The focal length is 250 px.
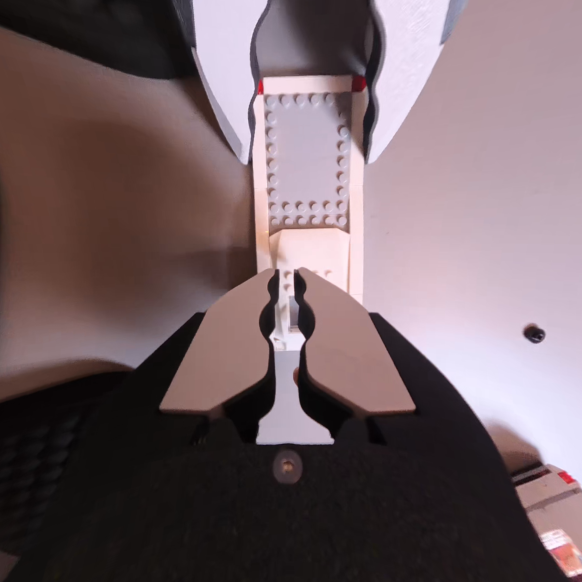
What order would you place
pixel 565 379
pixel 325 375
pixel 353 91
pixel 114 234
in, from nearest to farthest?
pixel 325 375 < pixel 353 91 < pixel 114 234 < pixel 565 379

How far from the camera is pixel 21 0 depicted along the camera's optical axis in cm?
11.7

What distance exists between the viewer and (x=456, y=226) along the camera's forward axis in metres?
0.162

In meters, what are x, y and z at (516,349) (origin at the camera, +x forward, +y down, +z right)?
(0.182, 0.041, 0.158)

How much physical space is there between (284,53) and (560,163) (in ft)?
0.570

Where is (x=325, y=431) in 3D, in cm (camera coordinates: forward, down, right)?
(19.6, 10.7, 2.6)

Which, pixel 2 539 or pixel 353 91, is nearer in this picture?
pixel 353 91

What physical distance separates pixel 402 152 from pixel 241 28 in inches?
4.09

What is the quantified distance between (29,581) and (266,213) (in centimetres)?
14.8

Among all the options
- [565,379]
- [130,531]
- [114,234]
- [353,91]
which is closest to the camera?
[130,531]

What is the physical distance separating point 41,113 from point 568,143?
30.7 centimetres

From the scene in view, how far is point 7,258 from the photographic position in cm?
16.3

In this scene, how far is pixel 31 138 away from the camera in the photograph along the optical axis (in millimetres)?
147

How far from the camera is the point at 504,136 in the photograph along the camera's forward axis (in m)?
0.150

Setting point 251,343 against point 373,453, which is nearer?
point 373,453

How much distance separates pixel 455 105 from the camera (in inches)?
5.73

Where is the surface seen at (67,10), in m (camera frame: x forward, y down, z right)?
(0.118, -0.133, -0.106)

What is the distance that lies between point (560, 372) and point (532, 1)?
0.746 feet

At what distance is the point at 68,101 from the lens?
0.142m

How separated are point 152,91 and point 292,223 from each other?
0.356 feet

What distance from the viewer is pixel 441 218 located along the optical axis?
0.160 metres

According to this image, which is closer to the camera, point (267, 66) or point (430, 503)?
point (430, 503)

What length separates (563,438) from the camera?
200mm
